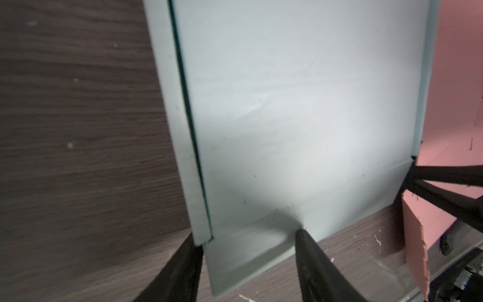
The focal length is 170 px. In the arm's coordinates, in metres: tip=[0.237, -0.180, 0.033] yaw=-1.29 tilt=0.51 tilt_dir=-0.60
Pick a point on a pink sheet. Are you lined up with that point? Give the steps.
Pink sheet: at (445, 148)
Where the gripper would land: (246, 241)
Offset right in the picture ~ 0.297 m
Offset up in the picture ~ 0.026 m
Picture right, in the arm's axes = (cos(yaw), sin(yaw)) = (cos(-1.29), sin(-1.29)) = (0.277, -0.961)
Picture up, in the arm's axes = (-sin(yaw), cos(yaw)) = (0.961, 0.277)
Move = offset right * picture right + offset up * picture up = 0.297 * (0.277, -0.961) + 0.026 * (0.961, 0.277) = (0.107, -0.278) m
Target = tip + move = (0.237, -0.180) + (0.107, -0.278) = (0.344, -0.458) m
Length of the move = sqrt(0.107**2 + (-0.278)**2) = 0.298 m
Lined up (within 0.02 m)? 0.298 >= 0.02, so no
